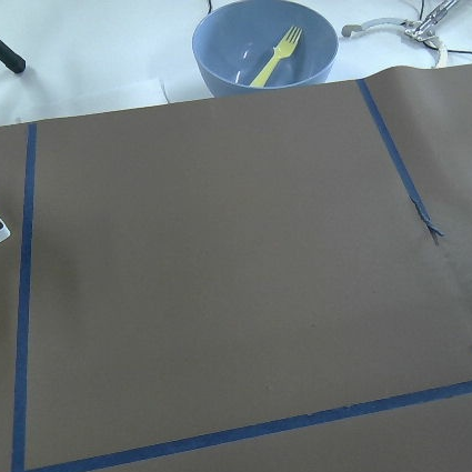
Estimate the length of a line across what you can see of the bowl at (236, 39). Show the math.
True size ≈ 19.5 cm
Edge pixels: (193, 53), (336, 34)
Size in the image = sqrt((336 - 193)^2 + (53 - 34)^2) = 144 px
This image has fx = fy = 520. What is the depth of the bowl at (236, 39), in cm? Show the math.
Depth = focal length * true size / size in the image = 520 * 19.5 / 144 = 70.4 cm
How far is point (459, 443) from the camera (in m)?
0.414
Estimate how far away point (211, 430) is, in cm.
41.9
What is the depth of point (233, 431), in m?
0.418
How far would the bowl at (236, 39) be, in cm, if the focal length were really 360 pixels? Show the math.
Depth = focal length * true size / size in the image = 360 * 19.5 / 144 = 48.8 cm
